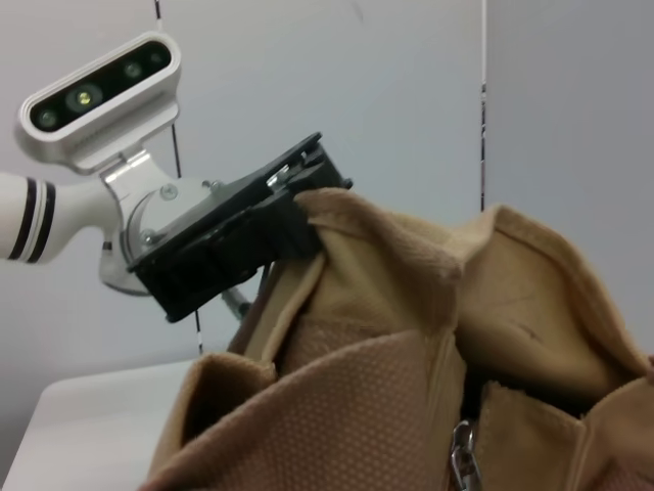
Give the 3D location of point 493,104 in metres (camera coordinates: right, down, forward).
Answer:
(0.207, -0.184, 0.806)

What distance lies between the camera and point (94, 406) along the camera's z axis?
2.313 feet

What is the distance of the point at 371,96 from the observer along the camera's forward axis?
0.77 metres

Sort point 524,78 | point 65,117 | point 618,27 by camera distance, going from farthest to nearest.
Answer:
point 524,78 → point 618,27 → point 65,117

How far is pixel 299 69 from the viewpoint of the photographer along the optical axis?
0.74m

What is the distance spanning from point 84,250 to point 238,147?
0.22 meters

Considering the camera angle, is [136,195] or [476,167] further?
[476,167]

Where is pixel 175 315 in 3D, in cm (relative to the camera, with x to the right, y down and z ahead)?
(-6.5, 2.8, 25.3)

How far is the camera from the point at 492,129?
81.8 cm

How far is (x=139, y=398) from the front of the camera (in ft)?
2.36

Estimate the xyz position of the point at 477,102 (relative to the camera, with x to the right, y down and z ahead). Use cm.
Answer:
(18.6, -18.7, 80.4)

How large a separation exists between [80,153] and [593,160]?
20.97 inches

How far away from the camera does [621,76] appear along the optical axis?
1.980 feet

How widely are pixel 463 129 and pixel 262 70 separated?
270mm

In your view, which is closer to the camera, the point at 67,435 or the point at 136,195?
the point at 136,195

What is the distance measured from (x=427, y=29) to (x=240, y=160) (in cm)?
28.0

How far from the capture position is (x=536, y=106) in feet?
2.41

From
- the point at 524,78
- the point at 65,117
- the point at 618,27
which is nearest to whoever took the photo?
the point at 65,117

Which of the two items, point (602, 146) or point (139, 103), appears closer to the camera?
point (139, 103)

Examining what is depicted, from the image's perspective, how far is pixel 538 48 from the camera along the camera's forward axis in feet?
2.35

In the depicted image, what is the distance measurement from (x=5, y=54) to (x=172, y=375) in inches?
16.12

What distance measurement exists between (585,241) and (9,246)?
1.889ft

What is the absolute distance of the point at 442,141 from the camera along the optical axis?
2.651 feet
